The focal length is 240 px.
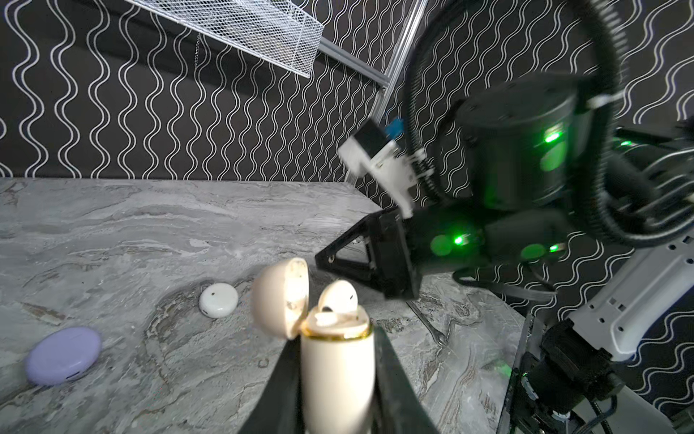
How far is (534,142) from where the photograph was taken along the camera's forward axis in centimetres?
12.9

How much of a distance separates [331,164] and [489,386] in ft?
2.522

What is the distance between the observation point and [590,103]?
127 millimetres

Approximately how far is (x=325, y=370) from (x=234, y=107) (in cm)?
68.0

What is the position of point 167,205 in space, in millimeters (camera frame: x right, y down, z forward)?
(-347, 6, 486)

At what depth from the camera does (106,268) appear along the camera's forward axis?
0.331m

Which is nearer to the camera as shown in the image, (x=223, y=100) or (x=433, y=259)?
(x=433, y=259)

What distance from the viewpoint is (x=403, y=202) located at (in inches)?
8.55

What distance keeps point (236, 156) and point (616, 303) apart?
2.637 ft

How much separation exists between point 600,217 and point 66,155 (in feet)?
2.474

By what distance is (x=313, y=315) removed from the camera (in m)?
0.075

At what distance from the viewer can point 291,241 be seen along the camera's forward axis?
1.774ft

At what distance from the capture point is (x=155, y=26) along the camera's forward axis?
18.17 inches

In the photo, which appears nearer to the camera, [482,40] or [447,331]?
[447,331]

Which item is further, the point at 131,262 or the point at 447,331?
the point at 447,331

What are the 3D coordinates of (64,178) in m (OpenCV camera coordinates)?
(-0.523, -0.041, 0.457)

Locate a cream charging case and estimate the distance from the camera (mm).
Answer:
(338, 375), 64 mm

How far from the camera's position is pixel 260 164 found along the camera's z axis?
0.752 metres
